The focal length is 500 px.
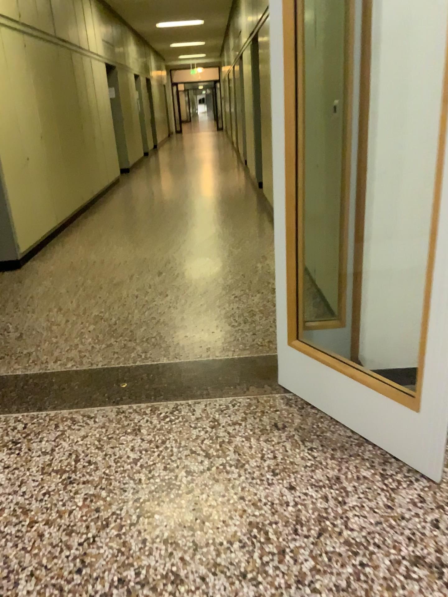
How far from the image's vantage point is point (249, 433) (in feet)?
7.30

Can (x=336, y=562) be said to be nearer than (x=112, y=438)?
Yes

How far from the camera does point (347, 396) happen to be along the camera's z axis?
2.15 meters

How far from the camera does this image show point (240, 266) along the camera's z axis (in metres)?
4.49

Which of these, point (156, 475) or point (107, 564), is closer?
point (107, 564)

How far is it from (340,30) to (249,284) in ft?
6.31

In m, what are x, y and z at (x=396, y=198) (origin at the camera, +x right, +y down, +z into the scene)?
(0.77, -0.42, 2.21)

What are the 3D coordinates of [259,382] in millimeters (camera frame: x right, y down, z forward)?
(190, 479, 2635)

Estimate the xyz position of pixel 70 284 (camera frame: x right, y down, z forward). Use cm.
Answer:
(-133, -6, 432)

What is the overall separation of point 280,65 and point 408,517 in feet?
5.82

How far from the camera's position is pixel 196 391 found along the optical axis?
2.59 m

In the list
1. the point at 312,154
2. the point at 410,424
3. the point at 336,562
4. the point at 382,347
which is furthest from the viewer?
the point at 312,154

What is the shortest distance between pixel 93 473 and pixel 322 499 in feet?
3.02

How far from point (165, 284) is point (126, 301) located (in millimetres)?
425

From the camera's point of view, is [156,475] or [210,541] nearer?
[210,541]

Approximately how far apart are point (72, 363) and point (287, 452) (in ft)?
4.84

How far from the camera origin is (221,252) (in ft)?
16.1

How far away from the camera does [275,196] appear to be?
7.19ft

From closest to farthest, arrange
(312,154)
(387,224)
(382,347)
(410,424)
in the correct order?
(410,424), (387,224), (382,347), (312,154)

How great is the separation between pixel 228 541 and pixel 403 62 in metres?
1.93

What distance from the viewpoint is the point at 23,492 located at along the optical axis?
1962 mm

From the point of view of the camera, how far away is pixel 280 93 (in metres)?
2.05

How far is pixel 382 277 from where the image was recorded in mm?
2324
